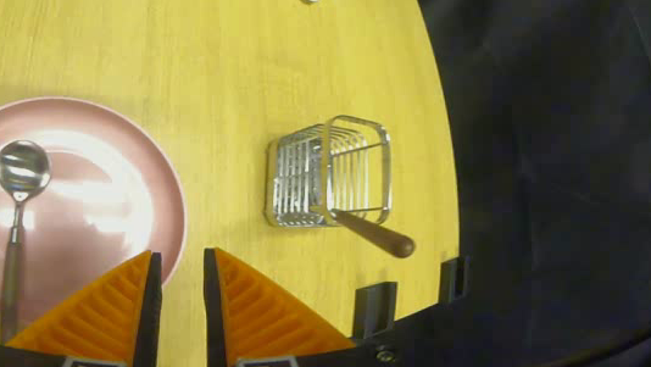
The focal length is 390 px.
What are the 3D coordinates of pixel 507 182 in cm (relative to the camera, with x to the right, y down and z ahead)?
(42.6, 2.6, 83.6)

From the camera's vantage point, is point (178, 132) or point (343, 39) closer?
point (178, 132)

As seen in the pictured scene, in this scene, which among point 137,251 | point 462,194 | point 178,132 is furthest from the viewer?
point 462,194

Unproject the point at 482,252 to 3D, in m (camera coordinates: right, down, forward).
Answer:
(0.397, 0.214, 0.901)

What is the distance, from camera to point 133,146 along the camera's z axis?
0.29m

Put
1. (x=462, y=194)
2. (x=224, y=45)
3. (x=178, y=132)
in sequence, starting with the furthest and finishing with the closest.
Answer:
(x=462, y=194) → (x=224, y=45) → (x=178, y=132)

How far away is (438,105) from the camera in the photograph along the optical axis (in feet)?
2.08

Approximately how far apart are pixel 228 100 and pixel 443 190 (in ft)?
1.25

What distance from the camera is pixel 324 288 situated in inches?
17.11

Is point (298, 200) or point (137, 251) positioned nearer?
point (137, 251)

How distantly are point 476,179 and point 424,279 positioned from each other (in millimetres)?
433

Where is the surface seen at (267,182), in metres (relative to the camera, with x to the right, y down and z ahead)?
(-0.058, -0.002, 0.397)

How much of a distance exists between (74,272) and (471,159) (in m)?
0.84

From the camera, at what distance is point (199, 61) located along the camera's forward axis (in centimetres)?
35.8

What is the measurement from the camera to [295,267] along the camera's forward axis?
1.349 ft

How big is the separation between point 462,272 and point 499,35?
0.56 m

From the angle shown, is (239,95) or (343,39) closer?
(239,95)

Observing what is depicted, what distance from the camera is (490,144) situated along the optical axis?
85.0cm

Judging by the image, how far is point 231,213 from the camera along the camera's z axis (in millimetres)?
367

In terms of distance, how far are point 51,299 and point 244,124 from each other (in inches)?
10.32

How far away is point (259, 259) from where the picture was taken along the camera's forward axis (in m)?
0.38

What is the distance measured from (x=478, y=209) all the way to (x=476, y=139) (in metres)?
0.18

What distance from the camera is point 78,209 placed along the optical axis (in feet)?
0.87
